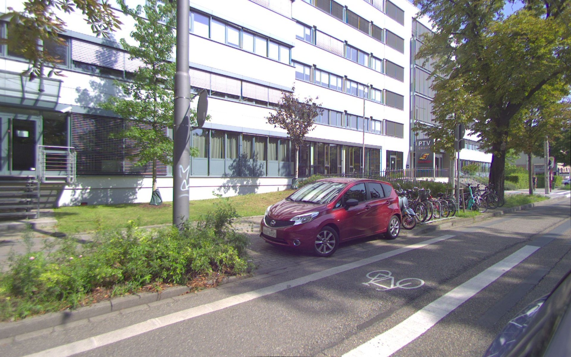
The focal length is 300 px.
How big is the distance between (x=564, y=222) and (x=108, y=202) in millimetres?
17726

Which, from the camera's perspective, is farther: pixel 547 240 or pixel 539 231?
pixel 539 231

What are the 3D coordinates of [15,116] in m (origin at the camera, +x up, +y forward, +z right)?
(2.19, 11.43, -10.31)

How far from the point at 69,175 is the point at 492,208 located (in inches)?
730

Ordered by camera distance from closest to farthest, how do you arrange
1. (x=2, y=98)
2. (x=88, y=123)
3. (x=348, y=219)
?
(x=348, y=219)
(x=2, y=98)
(x=88, y=123)

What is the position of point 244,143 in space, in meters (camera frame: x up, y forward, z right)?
(1.85, 18.16, -2.32)

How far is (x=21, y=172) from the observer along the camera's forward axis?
11539 millimetres

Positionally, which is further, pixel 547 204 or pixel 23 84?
pixel 547 204

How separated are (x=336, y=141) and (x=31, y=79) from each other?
23.1 meters

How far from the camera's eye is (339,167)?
88.2 ft

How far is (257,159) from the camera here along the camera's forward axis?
18621 millimetres

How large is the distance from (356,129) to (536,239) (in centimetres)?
2115

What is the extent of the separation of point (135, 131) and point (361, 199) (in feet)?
26.4

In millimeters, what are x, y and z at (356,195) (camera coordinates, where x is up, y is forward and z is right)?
(-470, 7164, 1805)

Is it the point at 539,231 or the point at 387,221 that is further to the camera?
the point at 539,231

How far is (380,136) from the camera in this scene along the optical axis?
98.8 feet

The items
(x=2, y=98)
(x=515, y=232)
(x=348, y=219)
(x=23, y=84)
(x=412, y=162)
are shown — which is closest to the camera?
(x=348, y=219)

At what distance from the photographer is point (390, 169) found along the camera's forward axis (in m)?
26.7

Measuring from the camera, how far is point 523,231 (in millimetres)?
8102

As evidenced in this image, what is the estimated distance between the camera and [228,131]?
1747cm

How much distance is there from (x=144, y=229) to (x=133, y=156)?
16.6ft

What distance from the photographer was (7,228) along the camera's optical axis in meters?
7.55

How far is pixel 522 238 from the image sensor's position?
23.9 feet
